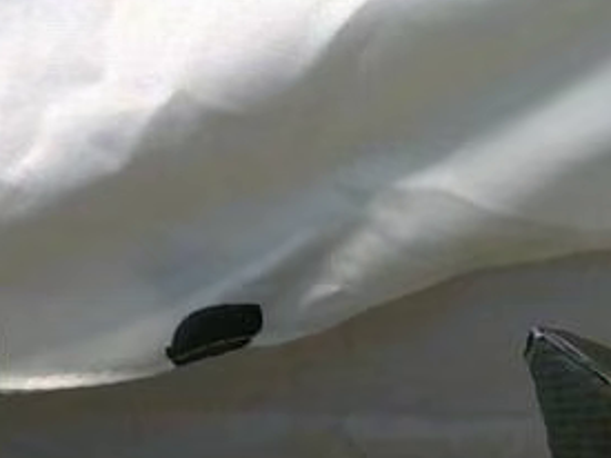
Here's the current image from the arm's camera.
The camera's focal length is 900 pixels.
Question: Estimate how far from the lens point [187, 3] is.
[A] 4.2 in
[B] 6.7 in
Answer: [B]

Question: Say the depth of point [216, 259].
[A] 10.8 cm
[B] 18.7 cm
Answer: [B]

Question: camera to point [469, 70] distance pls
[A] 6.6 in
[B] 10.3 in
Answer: [A]

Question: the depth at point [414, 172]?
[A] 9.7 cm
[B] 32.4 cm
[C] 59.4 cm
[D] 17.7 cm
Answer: [D]

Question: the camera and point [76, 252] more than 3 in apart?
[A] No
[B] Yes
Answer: [B]

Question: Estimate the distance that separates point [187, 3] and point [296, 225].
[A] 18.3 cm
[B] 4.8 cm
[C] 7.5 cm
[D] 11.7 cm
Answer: [B]

